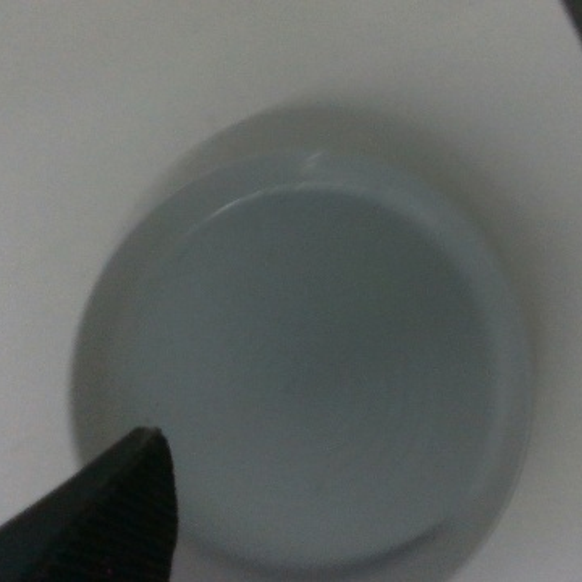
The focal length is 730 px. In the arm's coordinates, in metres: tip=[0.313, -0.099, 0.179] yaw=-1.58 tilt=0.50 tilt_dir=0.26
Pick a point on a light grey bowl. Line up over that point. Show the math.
Light grey bowl: pixel (299, 356)
Spot straight below the gripper: (433, 432)
Error right in the picture ≈ -0.053 m
Error up in the picture ≈ 0.031 m
Picture right, in the arm's axes = (cos(yaw), sin(yaw)) = (cos(-1.58), sin(-1.58)) = (-0.009, -1.000)
Picture up, in the arm's axes = (-sin(yaw), cos(yaw)) = (1.000, -0.009)
Move = error right × picture right + error up × picture up = -0.053 × (-0.009, -1.000) + 0.031 × (1.000, -0.009) = (0.031, 0.053) m
Target = tip + move = (0.313, -0.099) + (0.031, 0.053) = (0.344, -0.046) m
Distance to move = √(0.031² + 0.053²) = 0.061 m
Lined up to begin with (within 0.02 m)? 0.061 ≥ 0.02, so no
